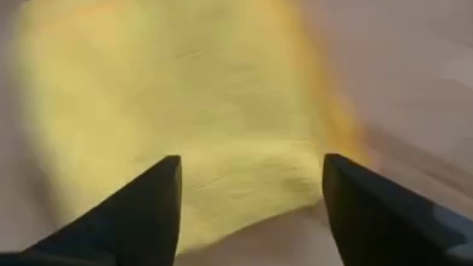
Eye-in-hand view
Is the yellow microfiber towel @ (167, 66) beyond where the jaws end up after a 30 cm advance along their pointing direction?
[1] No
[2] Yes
1
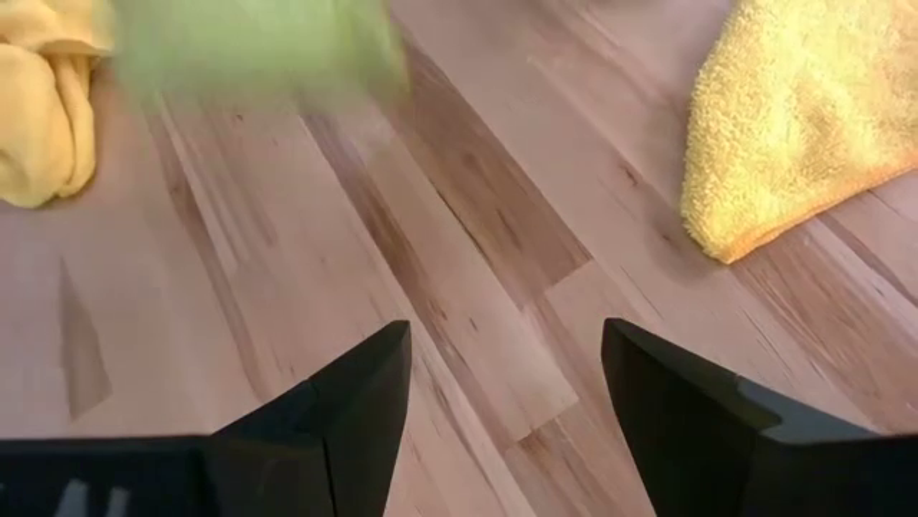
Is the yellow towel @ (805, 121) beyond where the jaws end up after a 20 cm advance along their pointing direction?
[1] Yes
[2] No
2
